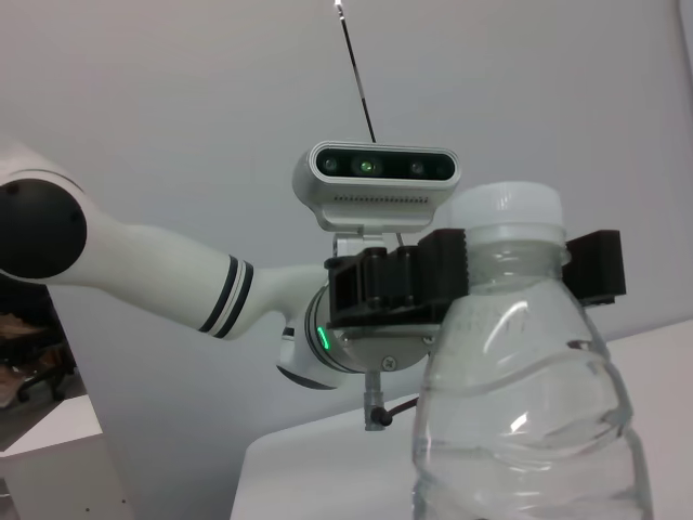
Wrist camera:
### depth of the surface at <304, 451>
The surface at <304, 451> appears at a camera distance of 71.6 centimeters.

### how far apart the surface at <484, 35> and the surface at <495, 41>
distance from the surface at <484, 35> to the surface at <495, 41> is roughly 1.4 centimeters

### I need to know if the surface at <495, 41> is closer than 47 centimeters to the camera. True or false?
false

### Is it more than 50 centimeters from the camera to the surface at <607, 190>? True or false?
true

### How far back from the lens is the surface at <138, 346>?
By my estimate, the surface at <138, 346> is 74.8 centimeters from the camera.

